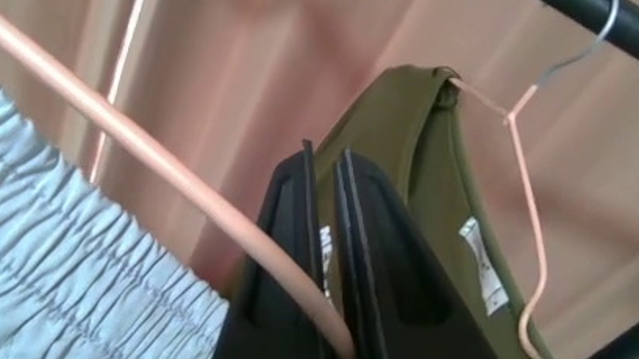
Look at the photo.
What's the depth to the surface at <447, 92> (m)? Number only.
0.369
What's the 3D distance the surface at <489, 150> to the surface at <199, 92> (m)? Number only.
0.331
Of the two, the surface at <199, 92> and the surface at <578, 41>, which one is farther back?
surface at <199, 92>
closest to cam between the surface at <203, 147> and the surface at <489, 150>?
surface at <489, 150>
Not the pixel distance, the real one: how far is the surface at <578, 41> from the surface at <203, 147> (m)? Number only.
0.435
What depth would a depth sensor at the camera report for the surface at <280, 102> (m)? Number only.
0.611
